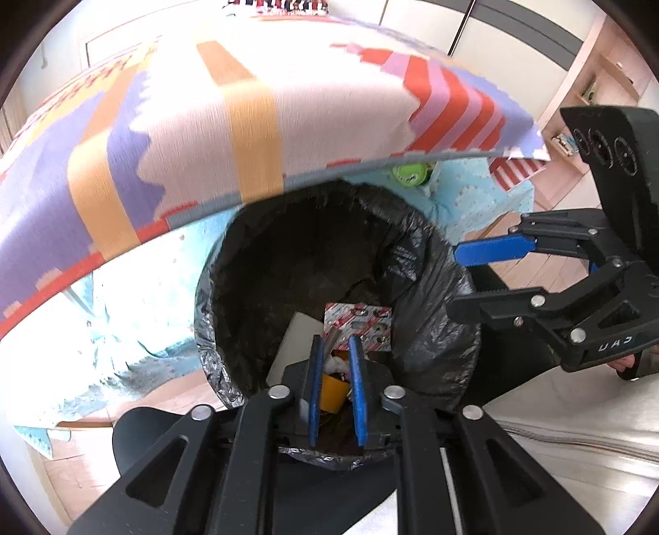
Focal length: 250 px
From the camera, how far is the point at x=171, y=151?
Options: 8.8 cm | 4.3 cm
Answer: 8.8 cm
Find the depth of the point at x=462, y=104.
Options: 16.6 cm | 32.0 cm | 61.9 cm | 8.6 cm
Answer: 16.6 cm
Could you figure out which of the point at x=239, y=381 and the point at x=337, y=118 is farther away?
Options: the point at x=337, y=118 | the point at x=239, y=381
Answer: the point at x=239, y=381
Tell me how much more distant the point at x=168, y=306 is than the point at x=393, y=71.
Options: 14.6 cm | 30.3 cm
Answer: 14.6 cm
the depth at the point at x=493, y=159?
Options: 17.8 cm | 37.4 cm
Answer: 37.4 cm
